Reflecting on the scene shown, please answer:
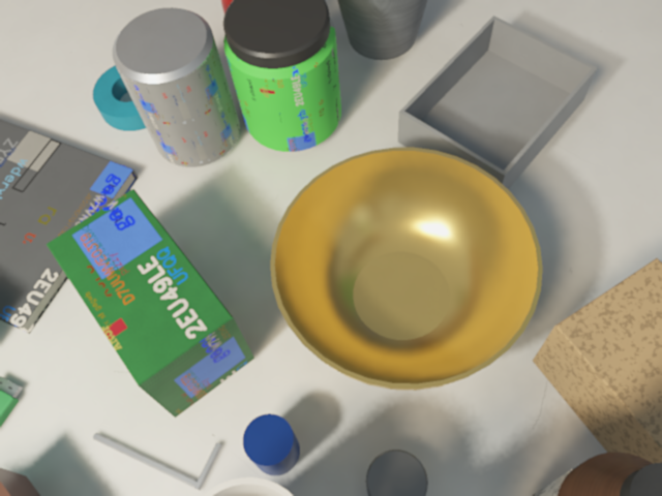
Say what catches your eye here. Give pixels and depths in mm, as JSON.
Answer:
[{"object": "tray", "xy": [497, 100], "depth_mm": 558}, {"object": "cylinder", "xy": [271, 444], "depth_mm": 399}, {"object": "jar", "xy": [284, 70], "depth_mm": 464}, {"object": "can", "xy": [178, 85], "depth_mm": 460}]

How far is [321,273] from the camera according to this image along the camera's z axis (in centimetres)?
47.7

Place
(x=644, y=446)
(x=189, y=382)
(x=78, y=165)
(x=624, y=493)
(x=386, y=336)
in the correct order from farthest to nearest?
(x=78, y=165), (x=386, y=336), (x=189, y=382), (x=644, y=446), (x=624, y=493)

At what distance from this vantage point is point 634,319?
390 mm

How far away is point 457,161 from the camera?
0.457 metres

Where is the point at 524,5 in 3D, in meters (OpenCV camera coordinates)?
(0.182, -0.228, 0.612)

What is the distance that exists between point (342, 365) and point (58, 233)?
255 mm

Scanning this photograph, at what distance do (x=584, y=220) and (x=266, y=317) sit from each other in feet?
0.835

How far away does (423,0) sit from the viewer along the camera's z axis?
0.539 m

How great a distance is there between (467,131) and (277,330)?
230 mm

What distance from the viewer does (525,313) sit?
1.329ft

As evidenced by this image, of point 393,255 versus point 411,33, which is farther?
point 411,33

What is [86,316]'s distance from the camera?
0.491m

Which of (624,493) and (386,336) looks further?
(386,336)

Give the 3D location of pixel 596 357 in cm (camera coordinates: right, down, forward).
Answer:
(15.5, 6.4, 38.1)

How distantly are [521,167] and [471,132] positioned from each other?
0.185ft

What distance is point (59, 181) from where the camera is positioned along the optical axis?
53.5cm

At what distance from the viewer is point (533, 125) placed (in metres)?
0.543
